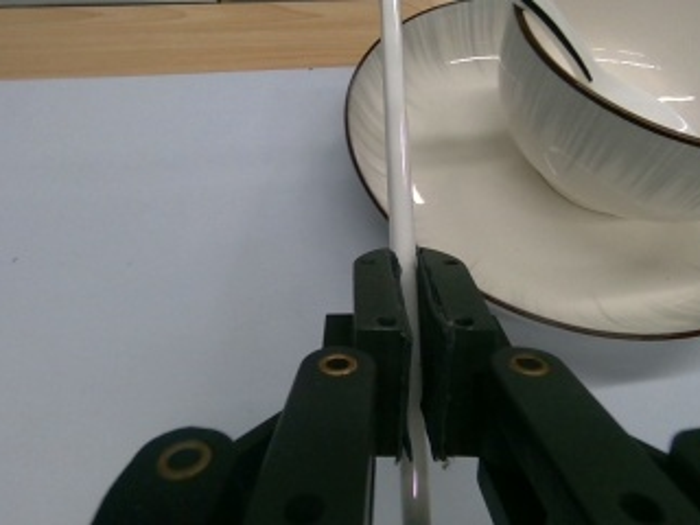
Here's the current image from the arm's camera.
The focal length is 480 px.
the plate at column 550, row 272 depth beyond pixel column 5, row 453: 34 mm.
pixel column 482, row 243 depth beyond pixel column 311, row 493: 136 mm.
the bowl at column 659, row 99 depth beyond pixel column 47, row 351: 30 mm.
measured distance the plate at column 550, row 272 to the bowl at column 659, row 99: 89 mm.
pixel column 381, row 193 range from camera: 169 mm.
